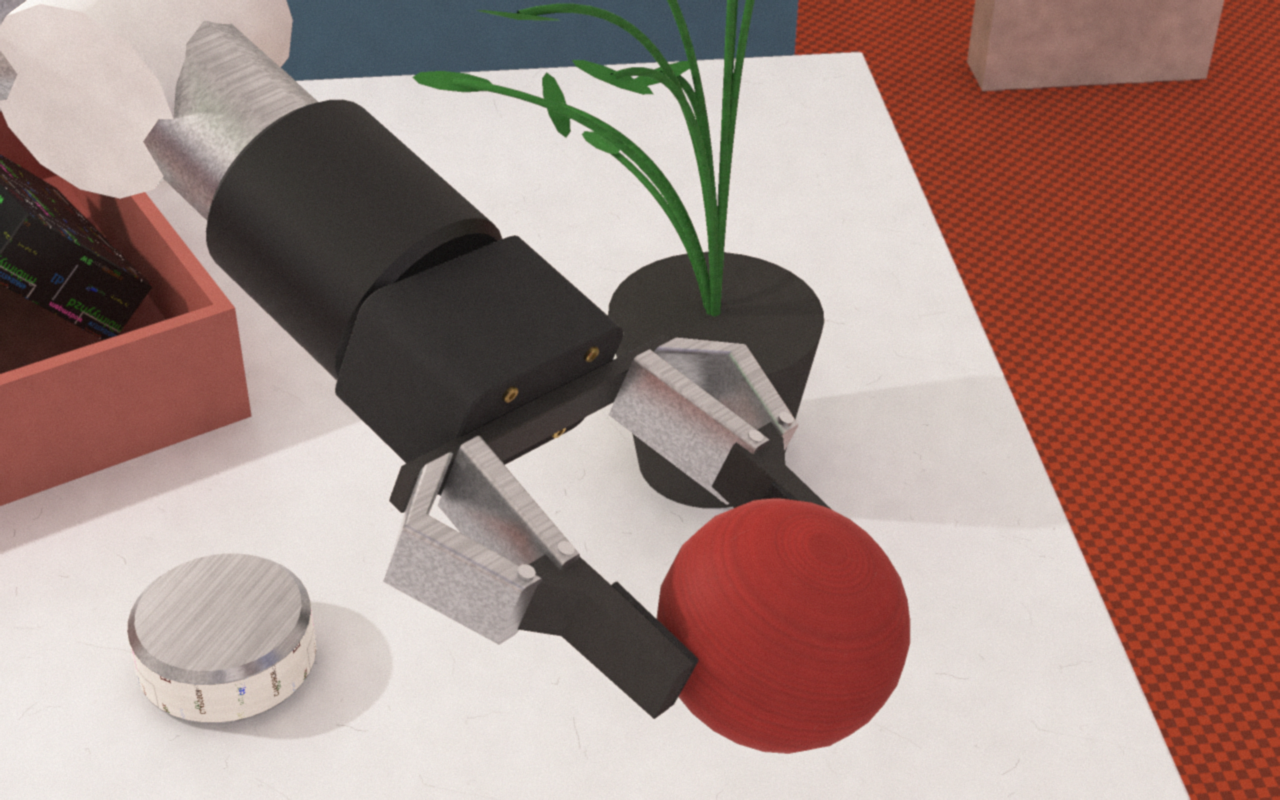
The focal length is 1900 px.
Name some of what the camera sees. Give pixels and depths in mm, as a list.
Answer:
- can (222, 638): 876 mm

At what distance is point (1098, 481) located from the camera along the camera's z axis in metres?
2.06

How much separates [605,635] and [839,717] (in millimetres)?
63

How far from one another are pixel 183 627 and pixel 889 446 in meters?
0.39

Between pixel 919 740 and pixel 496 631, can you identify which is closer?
pixel 496 631

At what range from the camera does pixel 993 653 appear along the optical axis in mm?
922

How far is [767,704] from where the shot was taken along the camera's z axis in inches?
18.78

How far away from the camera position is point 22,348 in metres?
1.10

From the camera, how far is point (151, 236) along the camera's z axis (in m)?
1.08

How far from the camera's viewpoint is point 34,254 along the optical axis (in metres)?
1.02

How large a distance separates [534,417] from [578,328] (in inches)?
1.18

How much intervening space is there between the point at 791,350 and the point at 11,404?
39.6cm

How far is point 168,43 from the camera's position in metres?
0.57

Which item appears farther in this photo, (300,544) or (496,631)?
(300,544)

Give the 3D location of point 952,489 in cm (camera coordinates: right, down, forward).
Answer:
(16.7, 4.8, 101.5)

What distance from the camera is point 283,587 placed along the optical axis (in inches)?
35.52

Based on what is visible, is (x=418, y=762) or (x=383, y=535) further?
(x=383, y=535)

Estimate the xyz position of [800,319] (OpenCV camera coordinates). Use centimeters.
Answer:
(8.2, -4.1, 96.5)
